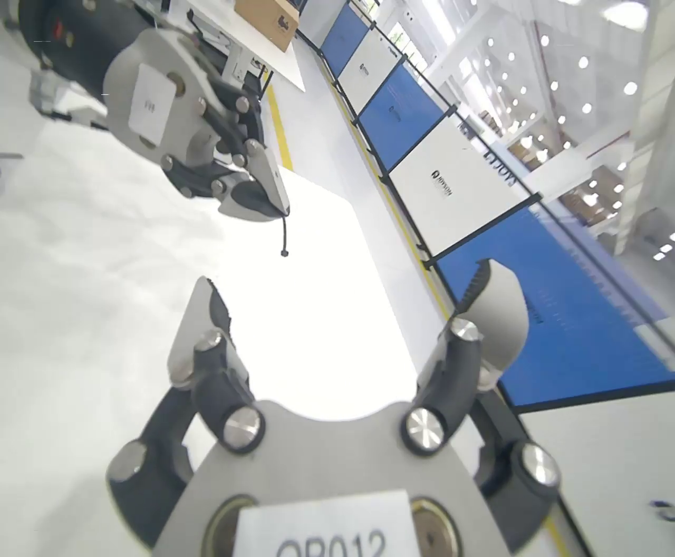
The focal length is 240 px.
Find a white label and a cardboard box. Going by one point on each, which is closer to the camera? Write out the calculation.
White label: at (153, 92), depth ≈ 18.2 cm
Cardboard box: at (275, 18), depth ≈ 118.9 cm
Comparison: 18.2 < 118.9
Answer: white label
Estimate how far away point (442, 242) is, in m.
2.456
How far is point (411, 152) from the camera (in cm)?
281.2
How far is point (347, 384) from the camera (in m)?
0.366
